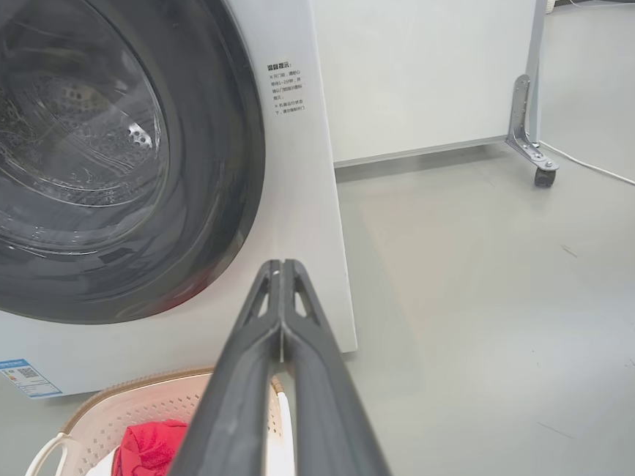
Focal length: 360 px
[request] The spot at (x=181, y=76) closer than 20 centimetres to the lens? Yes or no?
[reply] No
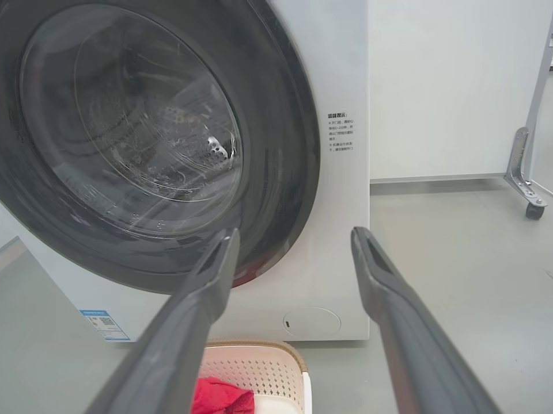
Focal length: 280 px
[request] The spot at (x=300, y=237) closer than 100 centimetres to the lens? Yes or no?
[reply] Yes
